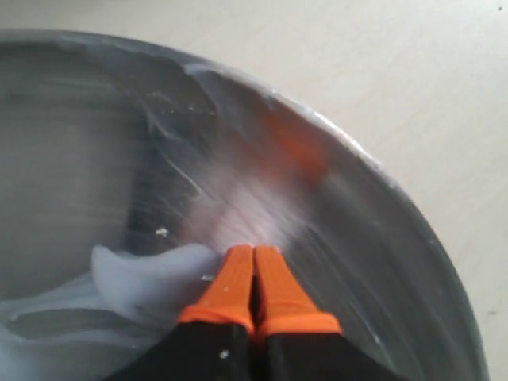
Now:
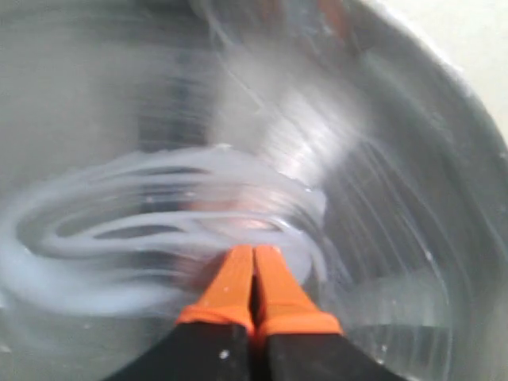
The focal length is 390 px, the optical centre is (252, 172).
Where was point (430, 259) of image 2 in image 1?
[379, 342]
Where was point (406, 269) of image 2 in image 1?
hidden
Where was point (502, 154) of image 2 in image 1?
[431, 241]
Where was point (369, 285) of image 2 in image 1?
hidden
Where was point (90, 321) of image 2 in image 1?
out of view
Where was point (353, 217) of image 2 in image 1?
hidden
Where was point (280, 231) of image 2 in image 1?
hidden
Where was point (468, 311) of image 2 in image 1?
out of view
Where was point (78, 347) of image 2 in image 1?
out of view
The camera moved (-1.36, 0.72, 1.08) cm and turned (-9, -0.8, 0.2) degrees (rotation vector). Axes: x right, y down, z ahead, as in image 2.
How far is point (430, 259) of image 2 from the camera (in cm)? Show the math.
Same point in image 1: (379, 342)
Lens distortion: small
Corrected for the turn = (379, 342) rotated by (9, 0.8, -0.2) degrees = (379, 273)
Shift in x = 379 - 430 = -51 px
Pixels from centre = 379 - 252 = 127 px
Depth = (focal length * move right - pixels from centre * move ahead) / shift = (390 * (-1.36) - 127 * 1.08) / (-51) = (-530.4 - 137.16) / (-51) = -667.56 / (-51) = 13.1 cm
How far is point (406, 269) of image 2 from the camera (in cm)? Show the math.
Same point in image 1: hidden, so can't triangulate
Estimated depth ≈ 12.7 cm
